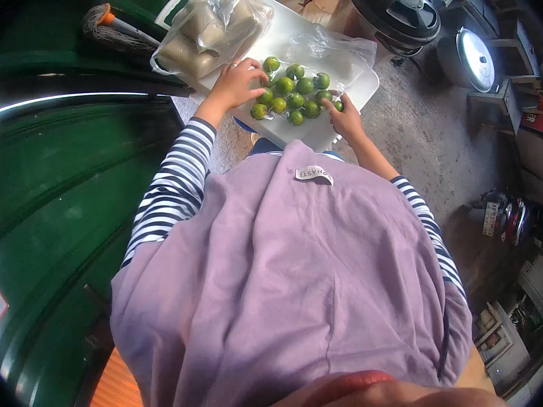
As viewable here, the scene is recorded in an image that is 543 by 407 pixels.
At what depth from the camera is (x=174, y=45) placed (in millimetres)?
362

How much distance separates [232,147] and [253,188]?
46.22 inches

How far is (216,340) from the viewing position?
4.76 inches

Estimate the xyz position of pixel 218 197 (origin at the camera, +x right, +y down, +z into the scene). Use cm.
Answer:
(-5.5, -0.6, 21.4)

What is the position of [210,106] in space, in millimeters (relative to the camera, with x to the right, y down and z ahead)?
(-119, -189, 363)

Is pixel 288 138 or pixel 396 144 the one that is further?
pixel 396 144

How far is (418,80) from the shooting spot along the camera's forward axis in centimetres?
107.9

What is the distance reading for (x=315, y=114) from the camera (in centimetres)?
46.4

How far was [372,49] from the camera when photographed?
1.162 ft

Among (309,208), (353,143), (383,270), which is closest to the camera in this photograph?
(383,270)

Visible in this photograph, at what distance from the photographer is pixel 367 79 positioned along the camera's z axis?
44.5cm

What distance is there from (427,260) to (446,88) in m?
1.836

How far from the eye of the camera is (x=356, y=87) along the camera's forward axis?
0.468 meters

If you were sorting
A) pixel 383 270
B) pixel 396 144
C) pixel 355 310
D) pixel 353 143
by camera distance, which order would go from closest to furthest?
pixel 355 310 → pixel 383 270 → pixel 353 143 → pixel 396 144

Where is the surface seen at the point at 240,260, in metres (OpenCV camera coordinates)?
(-0.025, 0.047, 0.165)

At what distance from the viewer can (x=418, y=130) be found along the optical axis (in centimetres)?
123.6

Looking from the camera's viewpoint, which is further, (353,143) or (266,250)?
(353,143)

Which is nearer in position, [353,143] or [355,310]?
[355,310]

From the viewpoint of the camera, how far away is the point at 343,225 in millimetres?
199

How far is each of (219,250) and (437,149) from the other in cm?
184.3

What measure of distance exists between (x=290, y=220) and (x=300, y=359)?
128 millimetres

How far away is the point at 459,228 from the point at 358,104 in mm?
2183

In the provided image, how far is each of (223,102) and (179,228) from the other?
272 millimetres
